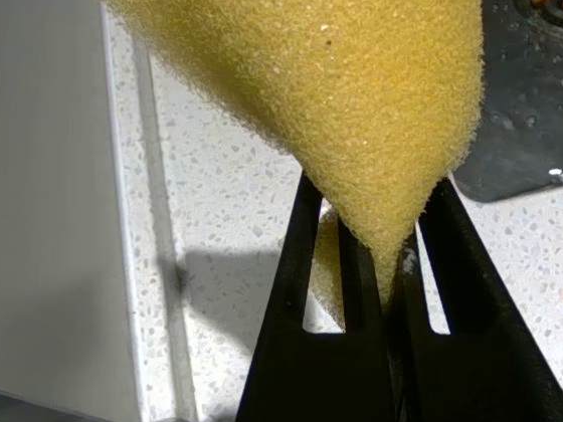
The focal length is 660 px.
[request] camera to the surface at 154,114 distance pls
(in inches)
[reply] 14.8 in.
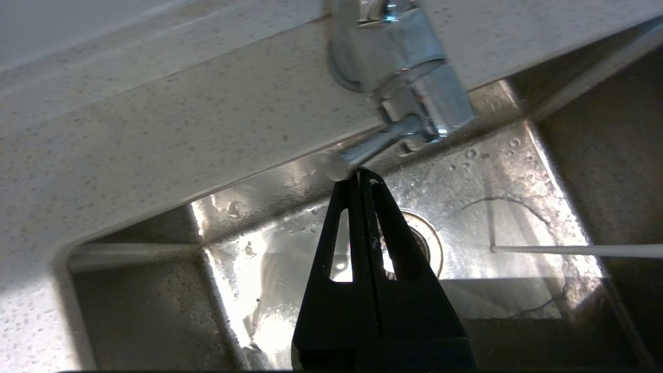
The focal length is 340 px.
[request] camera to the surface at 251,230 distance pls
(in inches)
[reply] 16.7 in.
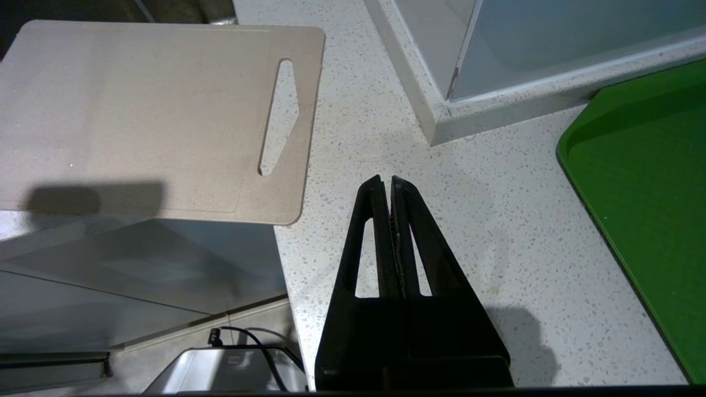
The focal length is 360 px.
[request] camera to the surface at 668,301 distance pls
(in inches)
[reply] 11.8 in.
